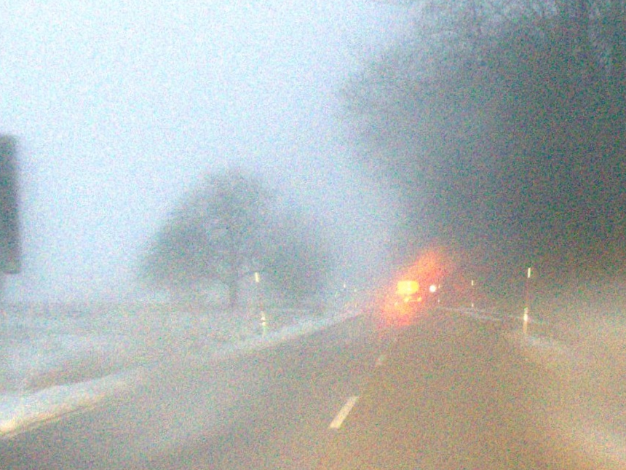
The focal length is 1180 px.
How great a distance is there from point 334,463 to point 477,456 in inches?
54.5

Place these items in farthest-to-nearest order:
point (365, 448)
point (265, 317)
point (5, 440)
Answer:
point (265, 317) > point (5, 440) > point (365, 448)

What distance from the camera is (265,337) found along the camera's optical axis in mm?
40426

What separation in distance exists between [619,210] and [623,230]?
0.70 meters

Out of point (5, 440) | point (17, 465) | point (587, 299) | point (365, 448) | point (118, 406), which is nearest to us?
point (17, 465)

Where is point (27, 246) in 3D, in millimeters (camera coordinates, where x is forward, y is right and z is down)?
(18336, -4254, 171)

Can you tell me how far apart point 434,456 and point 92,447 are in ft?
11.0

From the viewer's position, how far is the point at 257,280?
40284mm

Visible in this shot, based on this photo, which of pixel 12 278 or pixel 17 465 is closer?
pixel 17 465

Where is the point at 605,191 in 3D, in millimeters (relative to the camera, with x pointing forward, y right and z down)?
(42758, 10807, -1554)

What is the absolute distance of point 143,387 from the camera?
19.5 m

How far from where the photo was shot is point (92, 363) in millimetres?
24491

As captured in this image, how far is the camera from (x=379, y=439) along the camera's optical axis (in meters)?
12.5

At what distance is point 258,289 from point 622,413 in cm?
2640

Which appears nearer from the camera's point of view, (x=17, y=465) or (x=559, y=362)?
(x=17, y=465)

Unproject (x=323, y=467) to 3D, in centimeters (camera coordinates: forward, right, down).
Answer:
(1042, 9, 196)

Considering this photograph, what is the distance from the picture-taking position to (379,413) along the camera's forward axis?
1498 centimetres

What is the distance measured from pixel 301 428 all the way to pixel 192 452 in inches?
82.3

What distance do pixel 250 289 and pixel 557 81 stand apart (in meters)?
12.8

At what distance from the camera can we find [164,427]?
44.8 ft

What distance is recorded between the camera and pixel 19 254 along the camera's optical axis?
18.2 metres

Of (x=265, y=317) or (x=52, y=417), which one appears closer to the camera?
(x=52, y=417)

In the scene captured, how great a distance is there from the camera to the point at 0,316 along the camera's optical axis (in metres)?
17.9
